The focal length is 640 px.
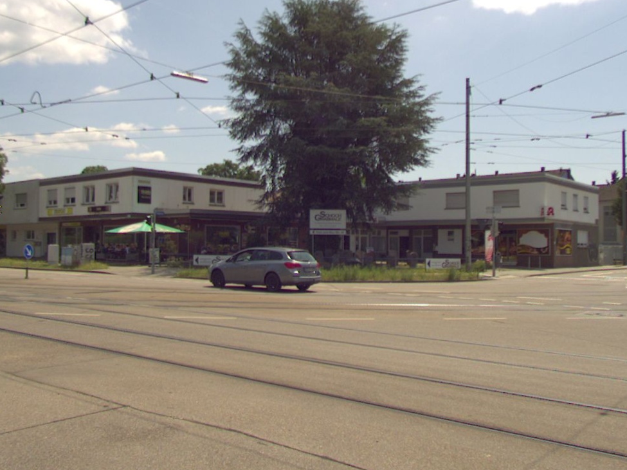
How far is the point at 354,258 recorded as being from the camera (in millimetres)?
37483

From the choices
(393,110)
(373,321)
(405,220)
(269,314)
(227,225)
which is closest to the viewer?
(373,321)

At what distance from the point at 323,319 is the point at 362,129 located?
3129cm

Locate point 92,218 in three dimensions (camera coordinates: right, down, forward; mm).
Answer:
(-18670, -1369, 53058)

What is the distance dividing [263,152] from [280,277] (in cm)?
2047

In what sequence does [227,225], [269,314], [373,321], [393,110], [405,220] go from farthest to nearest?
[405,220], [227,225], [393,110], [269,314], [373,321]

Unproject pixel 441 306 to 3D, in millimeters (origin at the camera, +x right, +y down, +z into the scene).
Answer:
(2903, 1581, 14922)

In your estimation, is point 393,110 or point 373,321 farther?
point 393,110

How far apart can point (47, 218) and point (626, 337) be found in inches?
2180

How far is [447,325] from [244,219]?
3952cm

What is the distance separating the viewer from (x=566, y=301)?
17.3 meters

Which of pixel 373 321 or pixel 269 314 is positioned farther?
pixel 269 314

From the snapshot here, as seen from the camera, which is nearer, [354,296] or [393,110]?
[354,296]

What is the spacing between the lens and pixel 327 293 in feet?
60.0

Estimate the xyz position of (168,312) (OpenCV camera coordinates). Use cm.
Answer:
(-286, 149, 1252)

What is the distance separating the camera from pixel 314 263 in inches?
819

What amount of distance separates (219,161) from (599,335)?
63.1 m

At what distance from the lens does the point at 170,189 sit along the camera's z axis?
161 ft

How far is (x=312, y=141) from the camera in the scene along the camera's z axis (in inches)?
1515

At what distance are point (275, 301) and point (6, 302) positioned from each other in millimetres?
6234

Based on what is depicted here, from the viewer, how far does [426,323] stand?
449 inches

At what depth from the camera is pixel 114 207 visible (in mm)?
47610

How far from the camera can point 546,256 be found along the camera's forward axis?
5133 centimetres
